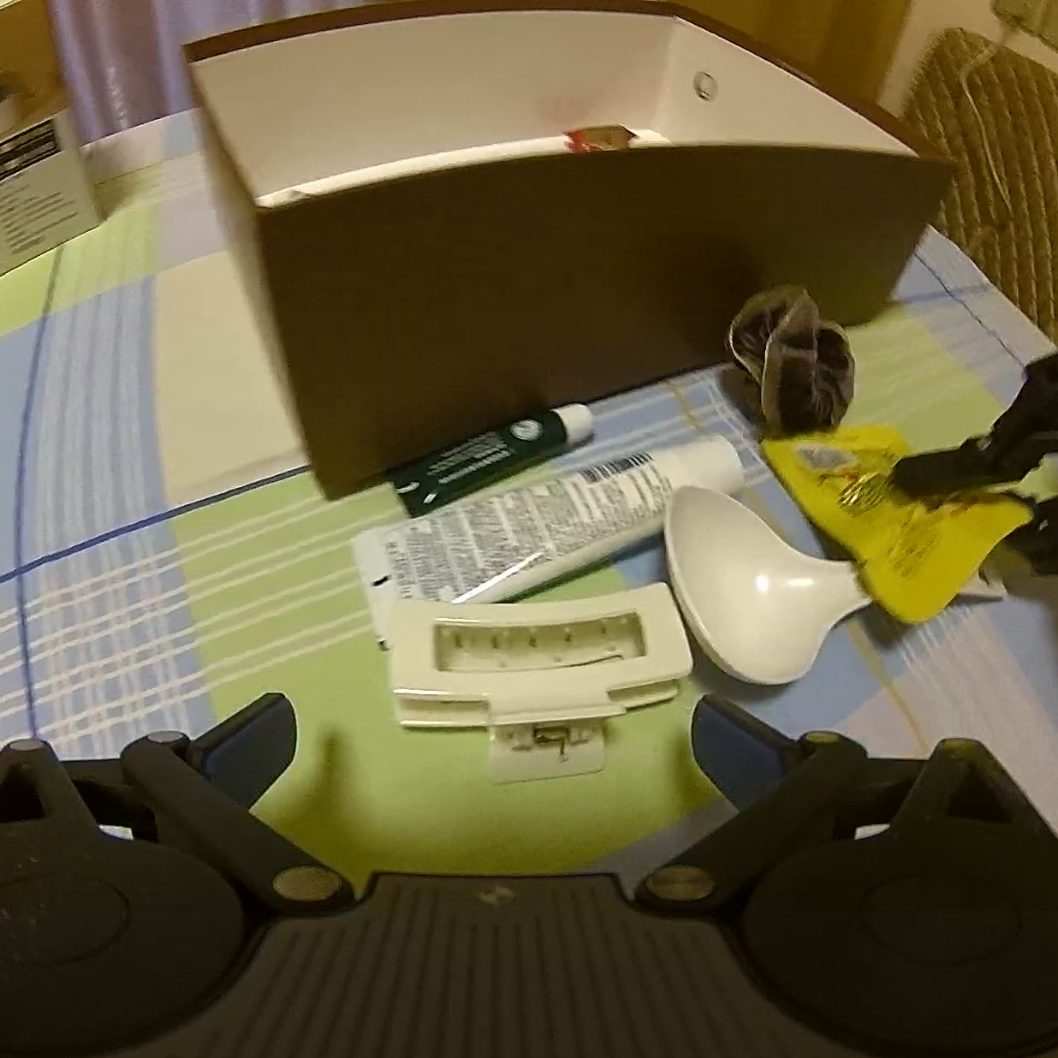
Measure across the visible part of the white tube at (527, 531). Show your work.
Real size ≈ 13.9 cm
Endpoints: (365, 591), (738, 455)
Size in pixels = √((738 - 365)² + (591 - 455)²) = 397 px
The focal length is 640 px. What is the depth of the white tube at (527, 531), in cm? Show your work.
Distance from the camera = focal length · real size / size in pixels = 640 · 13.9 / 397 = 22.4 cm
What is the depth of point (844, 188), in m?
0.20
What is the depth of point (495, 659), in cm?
17.8
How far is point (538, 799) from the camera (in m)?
0.18
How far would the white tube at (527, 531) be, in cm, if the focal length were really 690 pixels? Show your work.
Distance from the camera = focal length · real size / size in pixels = 690 · 13.9 / 397 = 24.2 cm
